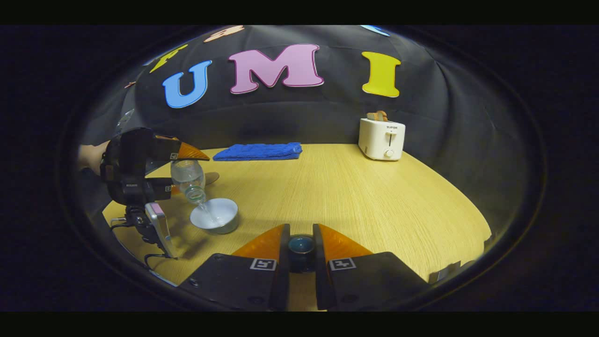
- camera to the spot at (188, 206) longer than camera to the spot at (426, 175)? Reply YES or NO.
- NO.
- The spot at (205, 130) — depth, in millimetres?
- Somewhere near 666 mm.
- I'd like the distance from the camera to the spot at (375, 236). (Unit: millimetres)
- Looks like 205 mm.
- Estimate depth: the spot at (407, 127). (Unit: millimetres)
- 553 mm.
